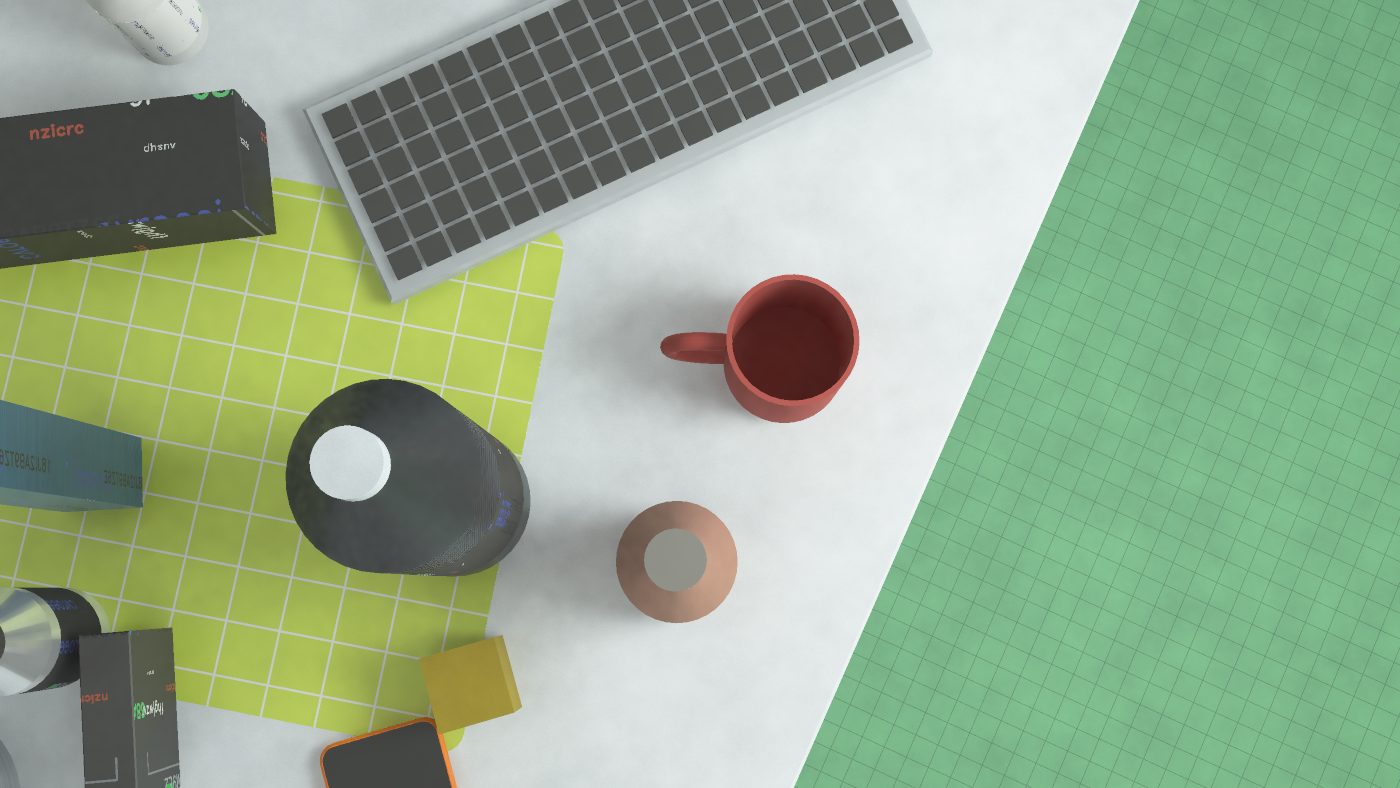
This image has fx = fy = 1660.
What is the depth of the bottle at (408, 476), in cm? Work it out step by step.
True span ≈ 8.5 cm
Edges: (404, 573), (413, 383)
Apparent span = sqrt((413 - 404)^2 + (573 - 383)^2) = 190 px
Depth = focal length * true span / apparent span = 1660 * 8.5 / 190 = 74.3 cm
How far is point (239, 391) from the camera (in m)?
0.990
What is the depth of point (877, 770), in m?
1.639
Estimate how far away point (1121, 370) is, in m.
1.686
